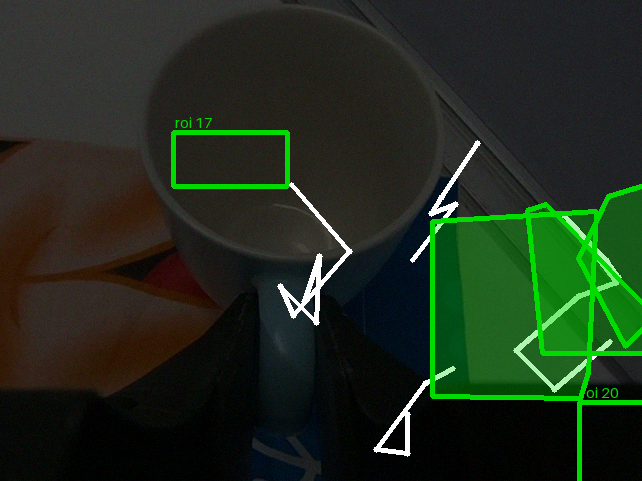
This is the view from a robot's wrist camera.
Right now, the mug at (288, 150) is 0.064 metres from the gripper tips.
